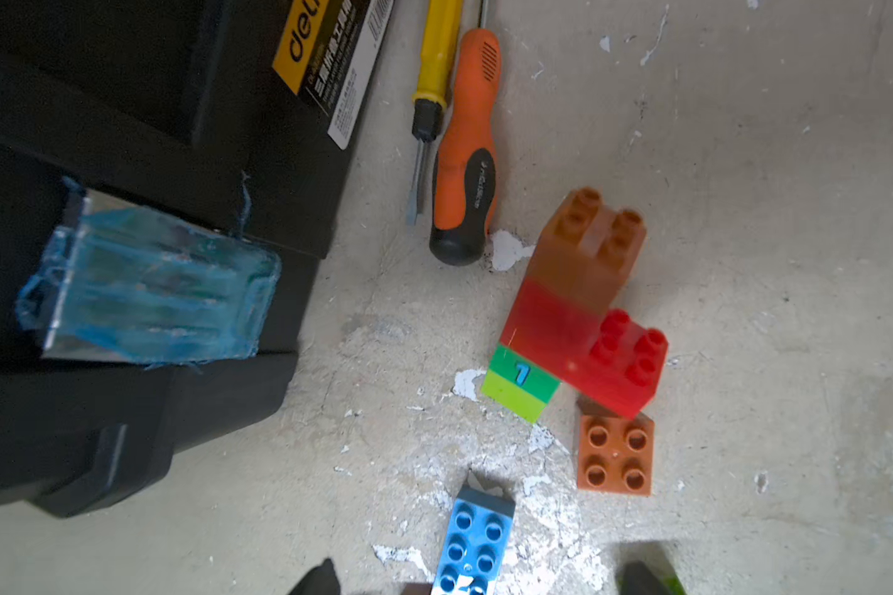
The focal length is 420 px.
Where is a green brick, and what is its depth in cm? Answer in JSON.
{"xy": [500, 388], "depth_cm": 20.5}
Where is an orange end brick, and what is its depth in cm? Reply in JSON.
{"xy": [613, 440], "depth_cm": 18.8}
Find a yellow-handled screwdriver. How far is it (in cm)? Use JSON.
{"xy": [446, 6], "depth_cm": 22.0}
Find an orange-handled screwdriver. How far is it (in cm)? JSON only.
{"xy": [466, 176], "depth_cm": 20.3}
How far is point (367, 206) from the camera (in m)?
0.246
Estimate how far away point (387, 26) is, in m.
0.242
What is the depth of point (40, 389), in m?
0.115
